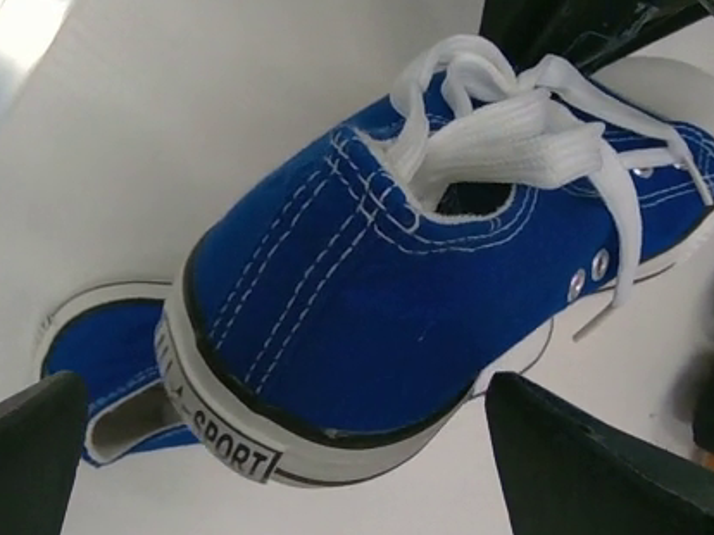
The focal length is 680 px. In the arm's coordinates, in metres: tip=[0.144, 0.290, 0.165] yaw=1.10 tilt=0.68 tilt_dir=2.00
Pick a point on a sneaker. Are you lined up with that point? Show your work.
Sneaker: at (338, 313)
Going straight down, the gripper lands at: (284, 383)
Error right in the picture ≈ 0.007 m
Error up in the picture ≈ 0.018 m
Picture right, in the arm's axes = (cos(yaw), sin(yaw)) = (cos(1.10), sin(1.10)) = (0.454, 0.891)
Picture up, in the arm's axes = (-sin(yaw), cos(yaw)) = (-0.891, 0.454)
Move = error right * picture right + error up * picture up = 0.007 * (0.454, 0.891) + 0.018 * (-0.891, 0.454) = (-0.013, 0.014) m
Target = tip + move = (0.144, 0.290) + (-0.013, 0.014) = (0.131, 0.304) m
Length of the move = sqrt((-0.013)^2 + 0.014^2) = 0.019 m
Lined up (within 0.02 m)? 0.019 < 0.02, so yes
